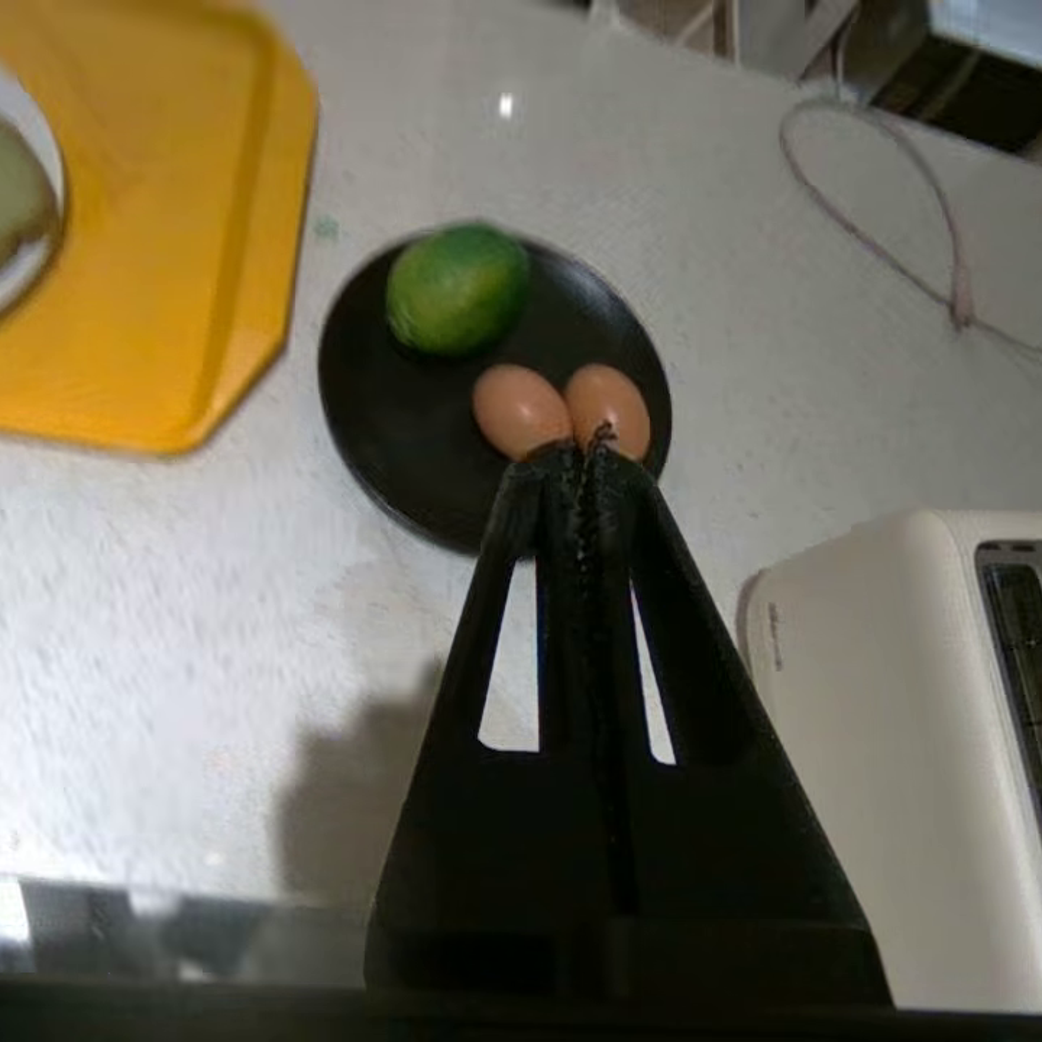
Is the bumpy bright green lime at 456,290 more than 3.8 inches wide, edge to edge?
[A] No
[B] Yes
[A]
I need to know which is nearer the camera, the round black plate at 407,434 or the cream two-slot toaster at 1016,751.
[A] the round black plate
[B] the cream two-slot toaster
[B]
